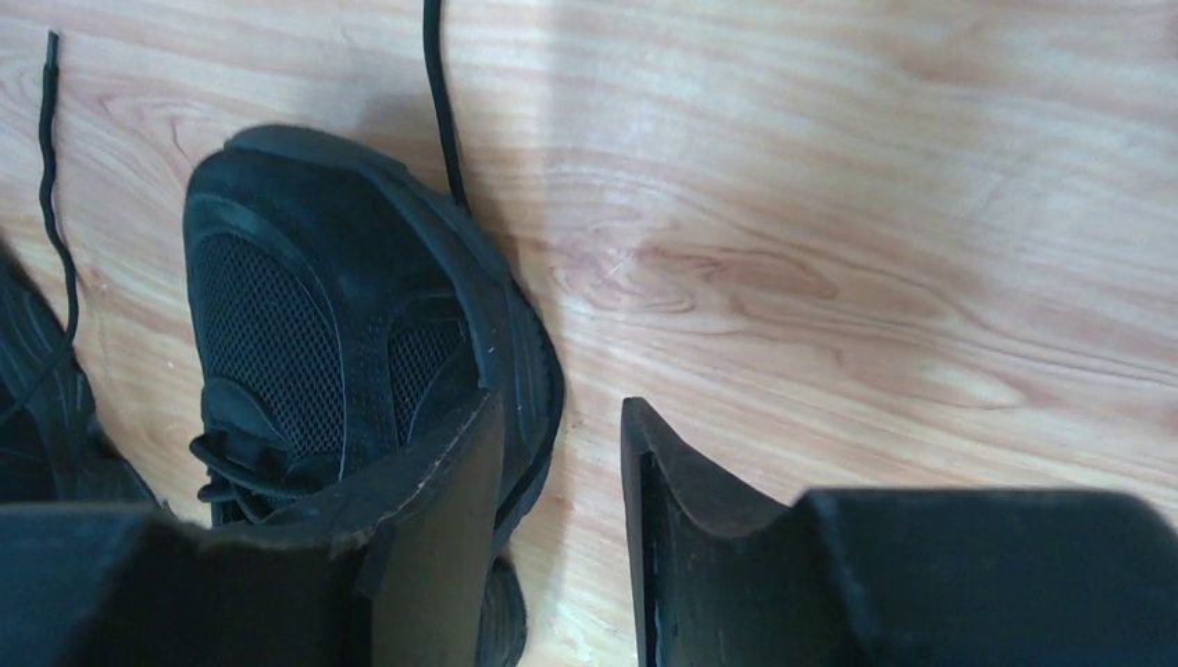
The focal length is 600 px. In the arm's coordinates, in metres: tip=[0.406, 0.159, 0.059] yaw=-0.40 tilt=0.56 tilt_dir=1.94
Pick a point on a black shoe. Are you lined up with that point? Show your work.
Black shoe: pixel (366, 316)
Spot straight below the gripper: (622, 326)
Gap right in the picture ~ -0.050 m
Gap up in the picture ~ 0.018 m
Picture right, in the arm's axes = (cos(yaw), sin(yaw)) = (cos(-0.40), sin(-0.40)) = (0.921, -0.389)
Picture up, in the arm's axes = (-sin(yaw), cos(yaw)) = (0.389, 0.921)
Move = gap right * picture right + gap up * picture up = -0.050 * (0.921, -0.389) + 0.018 * (0.389, 0.921) = (-0.039, 0.036) m
New position = tip + move = (0.406, 0.159) + (-0.039, 0.036) = (0.367, 0.195) m
Distance to move = sqrt((-0.039)**2 + 0.036**2) = 0.053 m
Lined up (within 0.02 m)? 0.053 >= 0.02, so no
